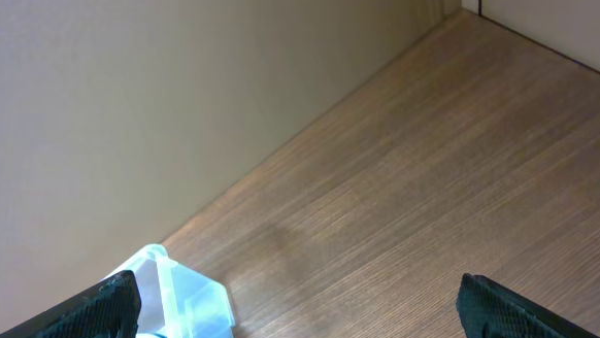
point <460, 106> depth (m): 0.448
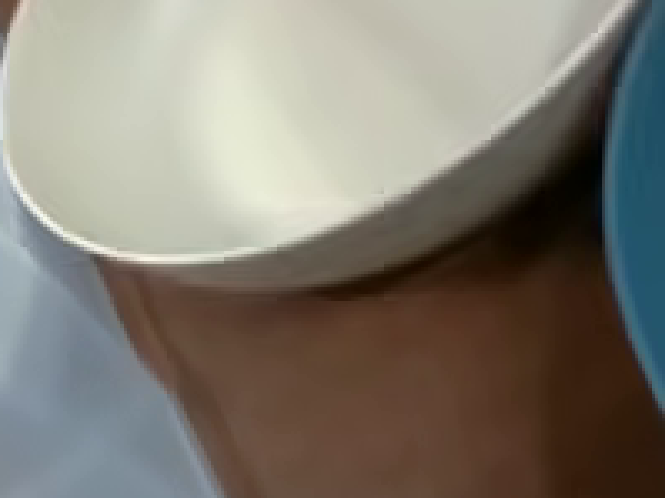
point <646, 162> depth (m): 0.195
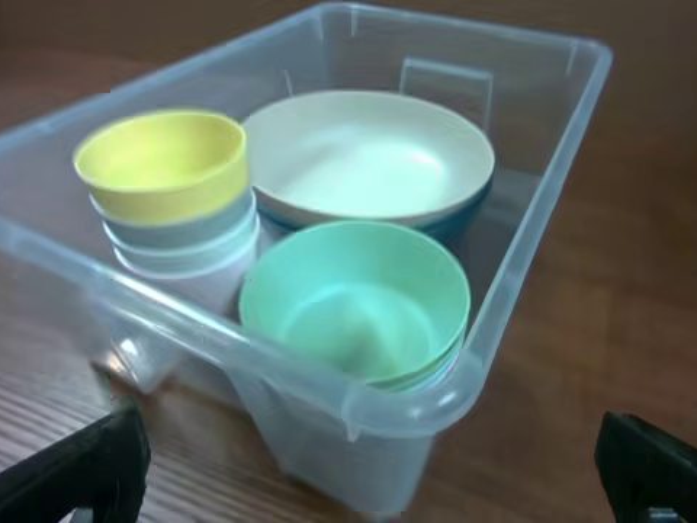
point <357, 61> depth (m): 0.474
